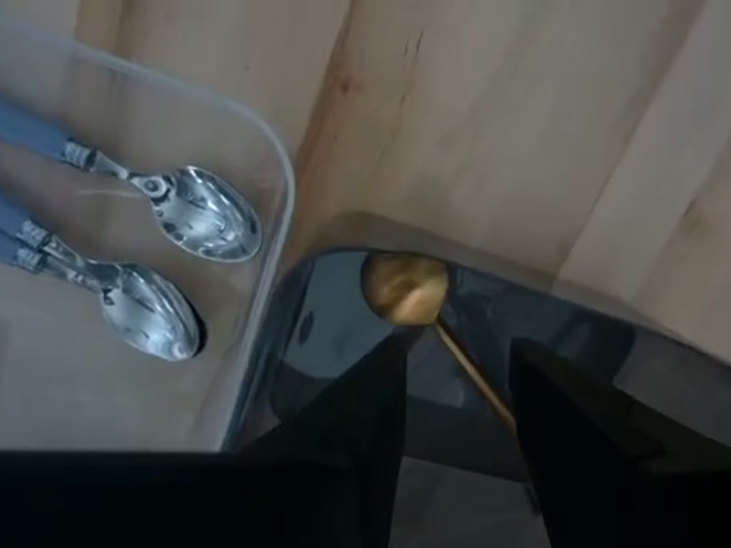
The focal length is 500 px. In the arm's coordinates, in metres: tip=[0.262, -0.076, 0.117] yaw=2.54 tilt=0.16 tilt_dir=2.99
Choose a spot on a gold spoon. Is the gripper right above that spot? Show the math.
Gold spoon: pixel (407, 289)
Going straight down, the gripper lands at: (406, 244)
Error right in the image ≈ 0.000 m
Error up in the image ≈ -0.019 m
Image right, in the arm's axes = (cos(yaw), sin(yaw)) = (cos(2.54), sin(2.54)) = (-0.824, 0.566)
Image up, in the arm's axes = (-sin(yaw), cos(yaw)) = (-0.566, -0.824)
Move = error right × image right + error up × image up = 0.000 × (-0.824, 0.566) + (-0.019) × (-0.566, -0.824) = (0.011, 0.016) m
Target = tip + move = (0.262, -0.076) + (0.011, 0.016) = (0.273, -0.060) m
Length of the move = √(0.011² + 0.016²) = 0.019 m
Lined up (within 0.02 m)? 0.019 < 0.02, so yes
